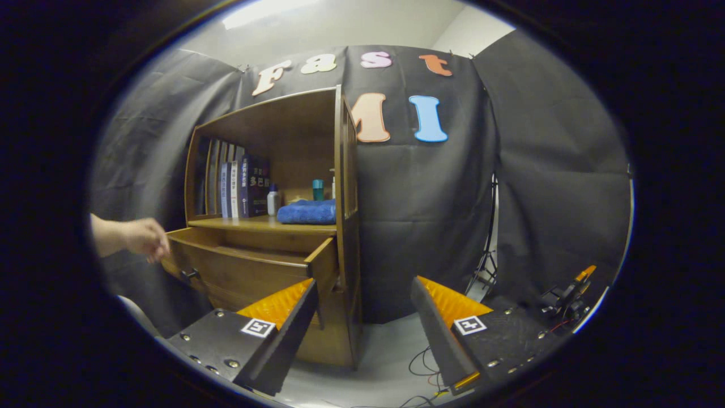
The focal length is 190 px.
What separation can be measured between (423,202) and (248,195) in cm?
78.6

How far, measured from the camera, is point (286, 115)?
0.48m

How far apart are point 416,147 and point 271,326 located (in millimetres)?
937

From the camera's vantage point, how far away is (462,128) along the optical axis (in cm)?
81.9

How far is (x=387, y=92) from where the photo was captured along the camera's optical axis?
0.80 metres

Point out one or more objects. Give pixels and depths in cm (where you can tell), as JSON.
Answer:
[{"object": "small white bottle", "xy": [272, 202], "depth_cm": 70.0}, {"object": "drawer", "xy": [249, 266]}, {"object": "wooden cabinet", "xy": [340, 226]}, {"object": "teal-capped bottle", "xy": [318, 190], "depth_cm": 70.6}, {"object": "folded blue towel", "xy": [307, 212], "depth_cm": 44.3}]

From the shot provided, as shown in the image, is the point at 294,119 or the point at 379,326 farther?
the point at 379,326

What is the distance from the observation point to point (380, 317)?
95.0 centimetres

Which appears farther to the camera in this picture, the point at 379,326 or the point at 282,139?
the point at 379,326

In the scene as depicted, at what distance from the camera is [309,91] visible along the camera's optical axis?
14.20 inches

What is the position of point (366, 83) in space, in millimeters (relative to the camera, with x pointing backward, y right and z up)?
(-793, 1, 818)

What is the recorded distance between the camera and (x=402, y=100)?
0.81m

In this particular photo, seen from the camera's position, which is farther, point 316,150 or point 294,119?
point 316,150

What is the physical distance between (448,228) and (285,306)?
0.95 metres

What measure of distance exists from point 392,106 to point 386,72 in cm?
31.4

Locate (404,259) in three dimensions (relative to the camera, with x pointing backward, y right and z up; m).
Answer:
(-0.923, 0.198, -0.288)

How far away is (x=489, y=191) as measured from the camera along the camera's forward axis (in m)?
0.91

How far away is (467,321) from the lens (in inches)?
2.60
